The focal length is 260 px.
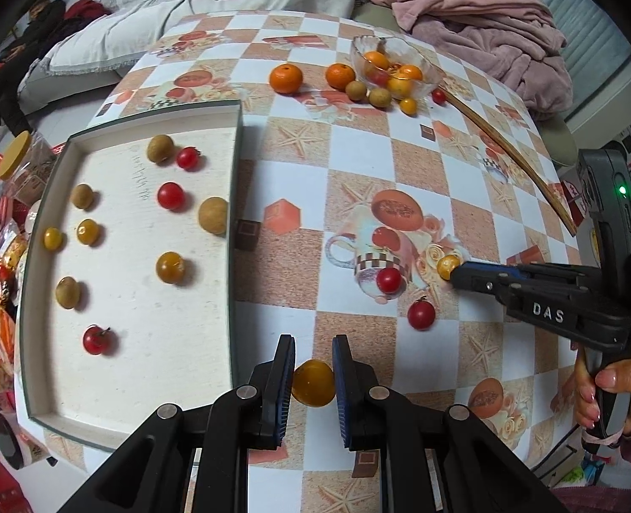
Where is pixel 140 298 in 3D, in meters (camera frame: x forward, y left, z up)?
(0.166, 0.135, -0.030)

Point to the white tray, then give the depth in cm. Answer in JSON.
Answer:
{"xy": [202, 297], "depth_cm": 17.6}

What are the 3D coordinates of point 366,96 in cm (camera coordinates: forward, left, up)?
(26.6, -6.0, 19.3)

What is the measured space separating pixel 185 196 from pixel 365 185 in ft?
0.525

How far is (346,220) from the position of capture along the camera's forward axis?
0.713 ft

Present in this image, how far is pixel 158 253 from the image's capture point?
0.588ft

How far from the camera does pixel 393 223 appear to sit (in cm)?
22.4

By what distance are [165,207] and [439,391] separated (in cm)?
27.4

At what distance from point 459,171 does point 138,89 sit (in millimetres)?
428

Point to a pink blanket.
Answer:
(489, 32)

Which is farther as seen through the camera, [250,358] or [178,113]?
[178,113]

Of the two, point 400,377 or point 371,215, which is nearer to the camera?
point 400,377

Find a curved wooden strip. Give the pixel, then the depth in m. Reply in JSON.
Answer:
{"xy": [511, 149], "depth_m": 0.297}

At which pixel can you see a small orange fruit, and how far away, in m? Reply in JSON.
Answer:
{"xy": [313, 382], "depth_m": 0.104}

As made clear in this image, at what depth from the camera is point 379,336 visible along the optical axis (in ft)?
0.629

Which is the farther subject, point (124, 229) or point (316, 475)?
point (124, 229)

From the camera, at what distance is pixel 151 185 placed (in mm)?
196

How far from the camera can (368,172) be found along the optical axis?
0.780 ft

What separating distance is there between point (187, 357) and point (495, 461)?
18.6 cm

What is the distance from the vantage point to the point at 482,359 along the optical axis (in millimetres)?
198

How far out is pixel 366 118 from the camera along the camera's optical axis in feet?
0.869
